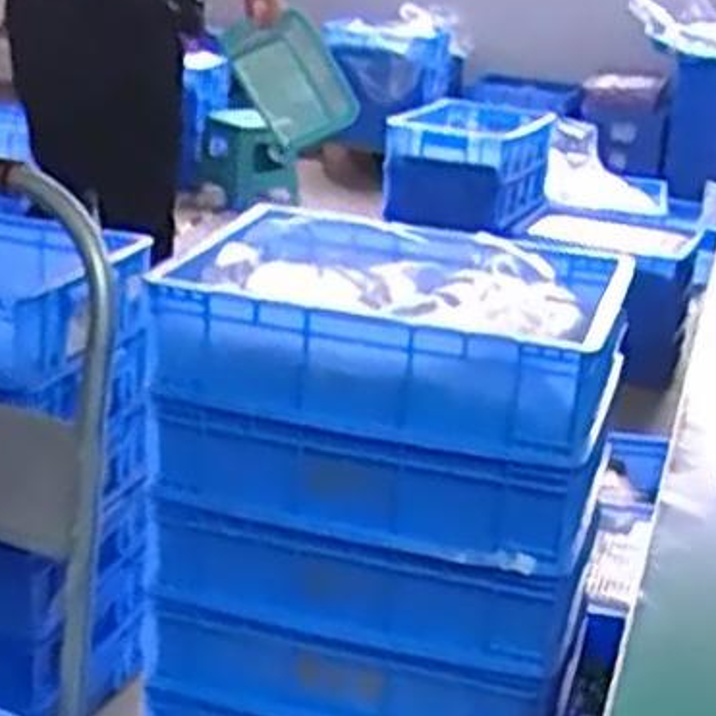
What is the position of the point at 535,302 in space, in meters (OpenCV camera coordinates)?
(0.162, -0.051, 1.193)

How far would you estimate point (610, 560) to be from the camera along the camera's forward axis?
1913 mm

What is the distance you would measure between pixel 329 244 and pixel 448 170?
64.15 inches

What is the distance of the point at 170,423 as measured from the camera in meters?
1.192

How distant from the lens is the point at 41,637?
145.9 centimetres

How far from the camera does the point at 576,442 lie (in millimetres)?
1097

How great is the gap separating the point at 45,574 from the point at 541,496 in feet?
1.978

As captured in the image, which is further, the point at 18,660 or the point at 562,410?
the point at 18,660

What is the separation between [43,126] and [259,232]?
4.421 feet

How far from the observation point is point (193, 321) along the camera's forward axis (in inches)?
45.11

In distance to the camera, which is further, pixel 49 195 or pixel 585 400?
pixel 49 195

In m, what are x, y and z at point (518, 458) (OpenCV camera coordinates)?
(0.133, 0.083, 1.091)

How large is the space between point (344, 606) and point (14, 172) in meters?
0.510

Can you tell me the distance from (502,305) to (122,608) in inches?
31.31

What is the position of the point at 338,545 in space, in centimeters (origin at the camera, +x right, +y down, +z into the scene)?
(-1.7, 16.6, 116.8)

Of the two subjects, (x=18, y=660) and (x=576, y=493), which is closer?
(x=576, y=493)

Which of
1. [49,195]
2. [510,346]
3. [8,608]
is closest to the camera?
[510,346]

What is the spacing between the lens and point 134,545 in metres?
1.723

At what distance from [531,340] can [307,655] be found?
359mm

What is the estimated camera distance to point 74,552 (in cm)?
130.7

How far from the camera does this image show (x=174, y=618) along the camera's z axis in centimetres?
126.6

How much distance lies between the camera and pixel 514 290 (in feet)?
3.853

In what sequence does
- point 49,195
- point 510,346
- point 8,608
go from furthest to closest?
1. point 8,608
2. point 49,195
3. point 510,346
